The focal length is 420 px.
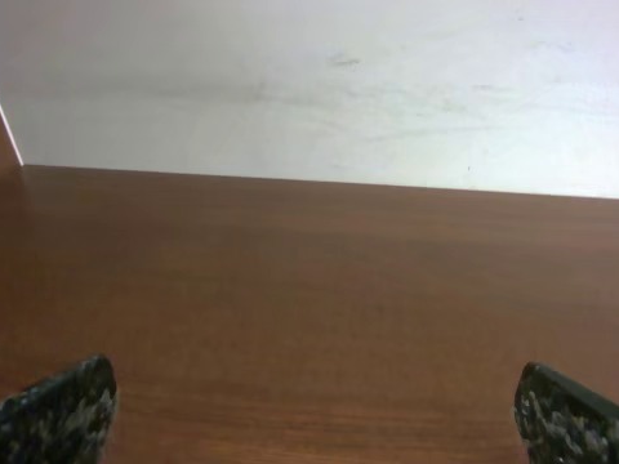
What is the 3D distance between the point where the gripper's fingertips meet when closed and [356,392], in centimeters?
22.0

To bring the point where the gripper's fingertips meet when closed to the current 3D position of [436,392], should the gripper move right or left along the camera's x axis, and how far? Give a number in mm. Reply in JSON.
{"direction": "right", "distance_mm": 89}

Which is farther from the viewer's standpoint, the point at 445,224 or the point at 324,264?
the point at 445,224

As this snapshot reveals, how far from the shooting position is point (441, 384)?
30.2cm

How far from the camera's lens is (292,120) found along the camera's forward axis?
597mm

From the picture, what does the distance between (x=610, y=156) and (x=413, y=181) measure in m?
0.268

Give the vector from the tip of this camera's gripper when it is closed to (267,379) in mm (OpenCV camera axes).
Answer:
(-33, 74, 212)

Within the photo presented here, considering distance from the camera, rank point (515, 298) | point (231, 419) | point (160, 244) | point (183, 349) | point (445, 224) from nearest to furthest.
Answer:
point (231, 419)
point (183, 349)
point (515, 298)
point (160, 244)
point (445, 224)

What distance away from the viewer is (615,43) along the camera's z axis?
1.611 ft

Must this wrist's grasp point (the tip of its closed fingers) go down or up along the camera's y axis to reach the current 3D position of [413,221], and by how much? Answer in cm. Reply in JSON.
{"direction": "up", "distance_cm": 4.8}

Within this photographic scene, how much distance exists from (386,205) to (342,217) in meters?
0.070

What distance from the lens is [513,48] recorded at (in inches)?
20.10

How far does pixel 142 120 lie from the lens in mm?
629

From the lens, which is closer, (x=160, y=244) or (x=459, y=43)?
(x=160, y=244)

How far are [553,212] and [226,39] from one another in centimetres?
49.3

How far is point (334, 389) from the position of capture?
29.9 cm

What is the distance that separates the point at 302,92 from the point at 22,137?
1.490ft

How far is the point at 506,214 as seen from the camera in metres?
0.538

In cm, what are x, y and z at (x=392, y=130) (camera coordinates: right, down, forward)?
(11.7, -14.2, 58.3)

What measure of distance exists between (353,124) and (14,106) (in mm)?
514

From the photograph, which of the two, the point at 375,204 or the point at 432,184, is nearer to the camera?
the point at 375,204

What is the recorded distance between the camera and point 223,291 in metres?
0.398

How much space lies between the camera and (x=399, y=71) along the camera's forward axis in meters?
0.544

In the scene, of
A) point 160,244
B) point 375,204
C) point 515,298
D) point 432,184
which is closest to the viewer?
point 515,298

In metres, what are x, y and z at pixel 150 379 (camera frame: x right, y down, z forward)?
(-0.116, 0.108, 0.309)

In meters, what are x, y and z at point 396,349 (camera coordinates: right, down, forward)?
(0.070, 0.094, 0.332)
